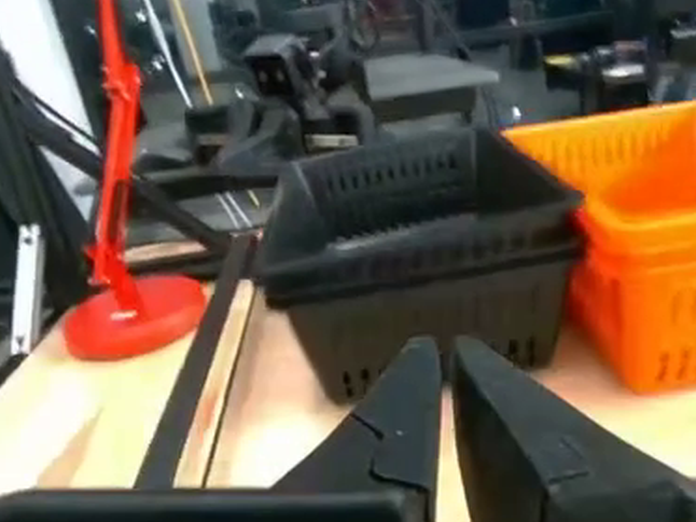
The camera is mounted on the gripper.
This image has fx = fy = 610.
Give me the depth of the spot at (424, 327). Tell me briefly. The distance between the lens and the spot at (424, 327) is 8.5 inches.
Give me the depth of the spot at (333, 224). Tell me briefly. The distance between the lens and the spot at (333, 224) is 13.7 inches.
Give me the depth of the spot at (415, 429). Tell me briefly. The distance between the lens and the spot at (415, 429) is 2.7 inches.
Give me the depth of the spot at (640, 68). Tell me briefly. The distance between the lens and the spot at (640, 68) is 94.0 inches.
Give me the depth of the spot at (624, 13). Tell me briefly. The distance between the lens and the spot at (624, 13) is 135.6 inches.
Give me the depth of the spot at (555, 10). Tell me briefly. The distance between the lens and the spot at (555, 10) is 138.7 inches.
